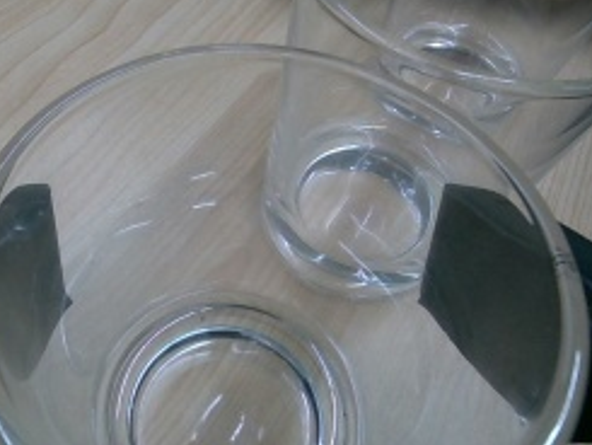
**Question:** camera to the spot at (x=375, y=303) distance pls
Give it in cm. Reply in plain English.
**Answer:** The spot at (x=375, y=303) is at a depth of 15.2 cm.

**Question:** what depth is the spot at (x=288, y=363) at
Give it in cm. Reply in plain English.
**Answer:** Seen from the camera, the spot at (x=288, y=363) lies at a depth of 13.9 cm.

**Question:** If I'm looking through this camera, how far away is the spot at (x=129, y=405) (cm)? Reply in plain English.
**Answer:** The camera is separated from the spot at (x=129, y=405) by 12.0 cm.

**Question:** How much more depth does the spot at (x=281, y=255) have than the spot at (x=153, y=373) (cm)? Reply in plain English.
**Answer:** The spot at (x=281, y=255) sits deeper in the scene than the spot at (x=153, y=373), by 3.3 cm.

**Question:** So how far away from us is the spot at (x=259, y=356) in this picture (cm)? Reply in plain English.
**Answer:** Along the camera's viewing axis, the spot at (x=259, y=356) is 13.8 cm out.

